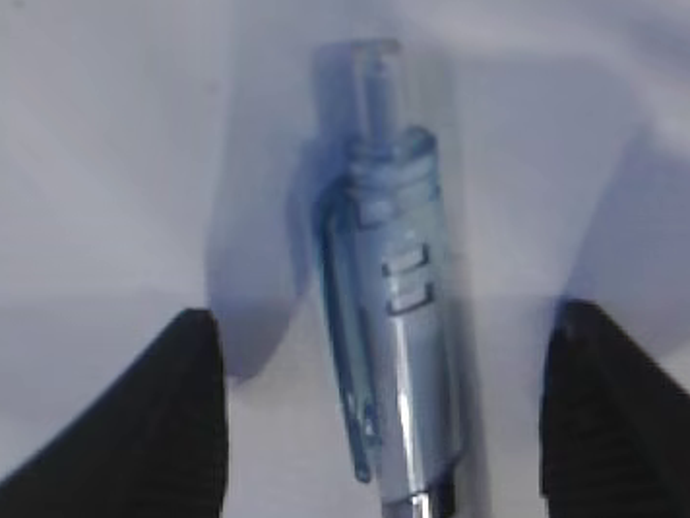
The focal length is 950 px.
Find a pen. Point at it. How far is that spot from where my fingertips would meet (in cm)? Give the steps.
Where the fingertips would meet: pixel (376, 334), depth ~ 12.1 cm
Pen: pixel (378, 214), depth ~ 10.7 cm
Forward = object depth - fingertip depth = 10.7 - 12.1 = -1.4 cm
Right of the fingertips ~ 0.0 cm
Down from the fingertips ~ -1.6 cm
Distance = sqrt(forward**2 + right**2 + down**2) = sqrt((-1.4)**2 + 0.0**2 + (-1.6)**2) = 2.1 cm
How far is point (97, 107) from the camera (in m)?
0.12
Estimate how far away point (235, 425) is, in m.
0.13
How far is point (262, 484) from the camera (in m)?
0.13
